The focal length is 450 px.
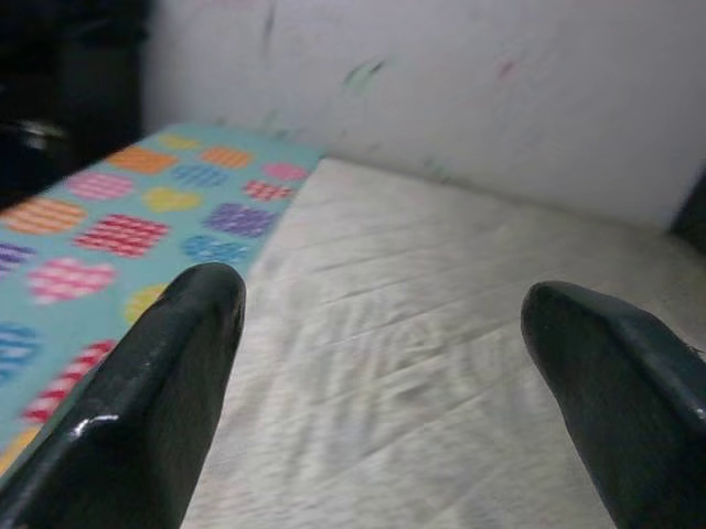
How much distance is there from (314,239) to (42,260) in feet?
1.654

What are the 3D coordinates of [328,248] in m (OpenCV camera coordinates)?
(-0.066, -0.038, 0.978)

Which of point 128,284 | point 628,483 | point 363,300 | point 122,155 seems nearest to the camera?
point 628,483

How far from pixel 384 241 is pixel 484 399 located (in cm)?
47.6

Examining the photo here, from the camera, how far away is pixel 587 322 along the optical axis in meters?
0.080

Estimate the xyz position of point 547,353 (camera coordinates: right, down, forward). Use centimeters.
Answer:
(4.0, 1.8, 9.4)

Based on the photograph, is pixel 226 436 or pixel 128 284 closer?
pixel 226 436

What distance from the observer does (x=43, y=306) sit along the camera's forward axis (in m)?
0.658

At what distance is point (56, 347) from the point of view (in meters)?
0.601

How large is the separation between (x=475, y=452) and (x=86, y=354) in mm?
540

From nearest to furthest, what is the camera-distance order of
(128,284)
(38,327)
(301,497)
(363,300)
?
(301,497)
(38,327)
(128,284)
(363,300)

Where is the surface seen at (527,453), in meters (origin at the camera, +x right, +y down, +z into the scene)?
(0.232, 0.257, 0.613)

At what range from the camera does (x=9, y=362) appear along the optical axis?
0.567 metres

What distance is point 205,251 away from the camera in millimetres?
869

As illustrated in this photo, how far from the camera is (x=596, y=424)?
7.6 centimetres

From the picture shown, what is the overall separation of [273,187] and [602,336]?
1.160m

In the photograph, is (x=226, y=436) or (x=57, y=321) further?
(x=57, y=321)

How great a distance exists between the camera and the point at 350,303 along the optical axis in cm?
82.3

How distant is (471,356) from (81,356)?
59.1cm

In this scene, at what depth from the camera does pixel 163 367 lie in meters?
0.063

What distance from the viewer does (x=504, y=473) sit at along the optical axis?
57.6 centimetres

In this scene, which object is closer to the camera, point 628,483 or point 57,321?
point 628,483

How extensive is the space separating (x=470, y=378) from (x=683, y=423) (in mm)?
693
